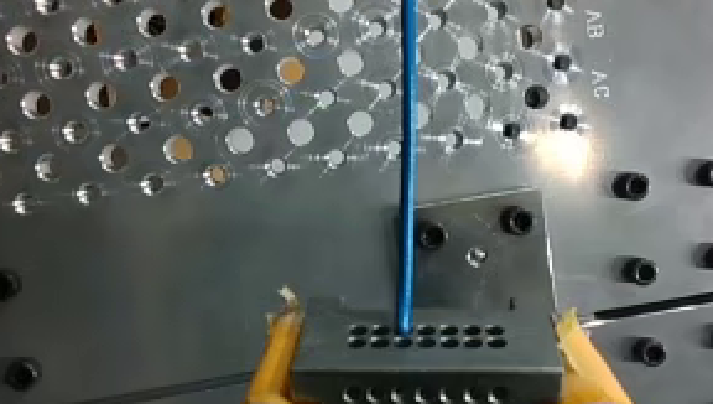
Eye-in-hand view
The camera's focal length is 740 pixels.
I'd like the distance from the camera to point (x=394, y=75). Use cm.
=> 24.8 centimetres
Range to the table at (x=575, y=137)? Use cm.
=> 25.2 centimetres
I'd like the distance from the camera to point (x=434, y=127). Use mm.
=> 250 millimetres
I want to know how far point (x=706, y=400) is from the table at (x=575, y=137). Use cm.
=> 10.9 centimetres
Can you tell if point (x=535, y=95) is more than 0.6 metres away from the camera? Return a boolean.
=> False
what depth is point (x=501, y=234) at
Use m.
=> 0.248 metres
